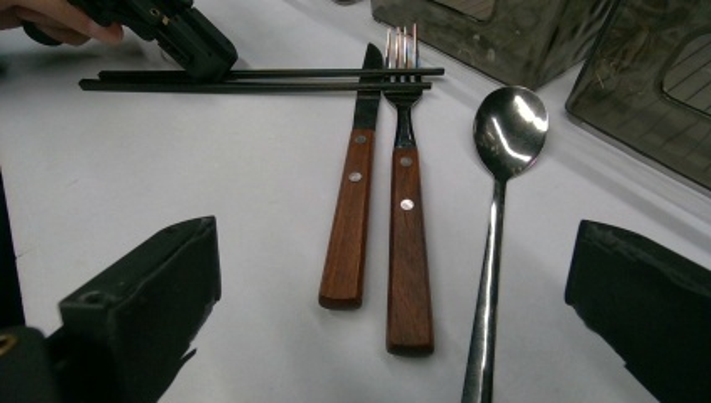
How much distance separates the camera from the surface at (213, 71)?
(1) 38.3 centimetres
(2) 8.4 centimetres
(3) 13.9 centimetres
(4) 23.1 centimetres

4

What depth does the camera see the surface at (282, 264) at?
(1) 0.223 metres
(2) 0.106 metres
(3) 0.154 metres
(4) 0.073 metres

3

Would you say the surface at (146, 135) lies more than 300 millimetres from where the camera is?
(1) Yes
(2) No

2

